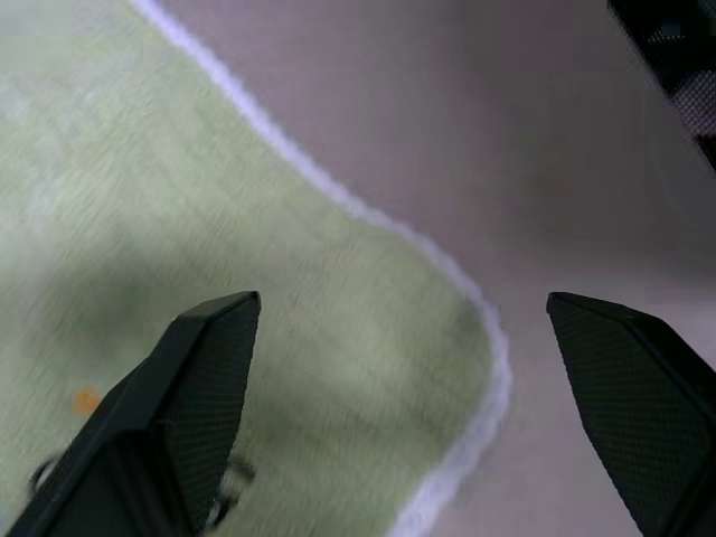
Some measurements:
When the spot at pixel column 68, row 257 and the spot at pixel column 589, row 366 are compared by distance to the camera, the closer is the spot at pixel column 589, row 366.
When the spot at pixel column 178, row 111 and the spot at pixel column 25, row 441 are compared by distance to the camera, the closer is the spot at pixel column 25, row 441.
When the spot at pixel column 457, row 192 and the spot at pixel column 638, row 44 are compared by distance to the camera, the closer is the spot at pixel column 457, row 192.
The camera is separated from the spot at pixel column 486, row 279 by 14.1 cm.
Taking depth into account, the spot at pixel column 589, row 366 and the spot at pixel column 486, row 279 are 5.8 cm apart.
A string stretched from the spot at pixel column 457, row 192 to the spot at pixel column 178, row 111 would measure 10.8 cm.
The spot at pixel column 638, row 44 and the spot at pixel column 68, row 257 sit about 23.8 cm from each other.
